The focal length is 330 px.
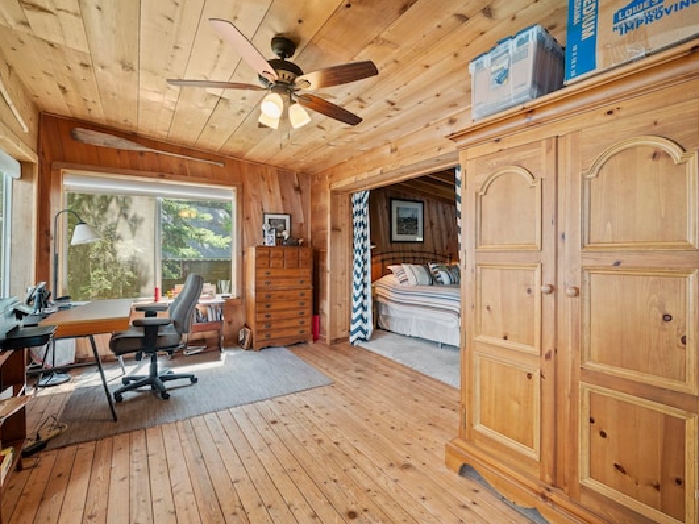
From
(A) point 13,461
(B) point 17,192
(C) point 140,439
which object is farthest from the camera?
(B) point 17,192

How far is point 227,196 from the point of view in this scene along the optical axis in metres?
4.57

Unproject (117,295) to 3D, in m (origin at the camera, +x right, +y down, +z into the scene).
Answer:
(-2.68, 0.38, 4.06)

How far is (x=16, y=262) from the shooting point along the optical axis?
325cm

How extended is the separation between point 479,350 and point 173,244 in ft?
13.0

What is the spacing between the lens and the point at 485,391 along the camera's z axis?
5.63ft

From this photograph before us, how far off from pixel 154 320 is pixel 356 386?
5.86 ft

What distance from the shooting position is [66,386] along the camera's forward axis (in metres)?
3.16

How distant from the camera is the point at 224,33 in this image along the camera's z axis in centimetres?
153

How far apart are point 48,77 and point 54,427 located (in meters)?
2.62

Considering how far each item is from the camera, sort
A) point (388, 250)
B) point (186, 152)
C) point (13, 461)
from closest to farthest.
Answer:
point (13, 461)
point (186, 152)
point (388, 250)

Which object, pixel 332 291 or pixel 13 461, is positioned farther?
pixel 332 291

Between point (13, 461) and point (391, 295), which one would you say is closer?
point (13, 461)

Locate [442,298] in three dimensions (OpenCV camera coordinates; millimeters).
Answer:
(1199, 453, 4150)

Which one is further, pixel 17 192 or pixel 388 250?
pixel 388 250

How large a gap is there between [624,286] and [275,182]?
168 inches

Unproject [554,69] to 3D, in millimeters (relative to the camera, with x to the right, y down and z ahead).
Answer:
(982, -919, 1507)

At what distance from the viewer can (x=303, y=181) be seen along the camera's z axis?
193 inches

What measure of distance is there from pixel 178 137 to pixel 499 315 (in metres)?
3.94

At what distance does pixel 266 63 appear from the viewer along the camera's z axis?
69.0 inches

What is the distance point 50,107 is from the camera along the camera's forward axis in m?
3.39

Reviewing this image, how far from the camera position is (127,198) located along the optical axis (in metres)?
4.10

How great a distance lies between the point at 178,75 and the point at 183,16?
2.39 ft
